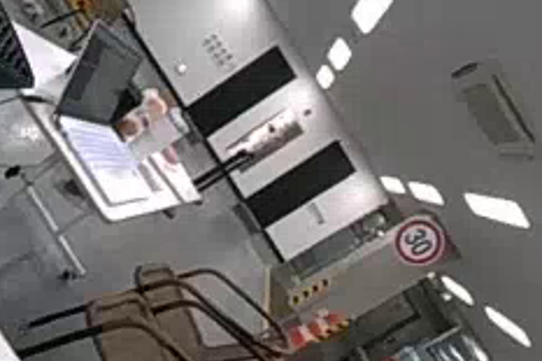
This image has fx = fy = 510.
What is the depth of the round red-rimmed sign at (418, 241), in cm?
469.4
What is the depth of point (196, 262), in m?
4.742
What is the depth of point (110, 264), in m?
2.883
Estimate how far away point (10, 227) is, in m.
2.152
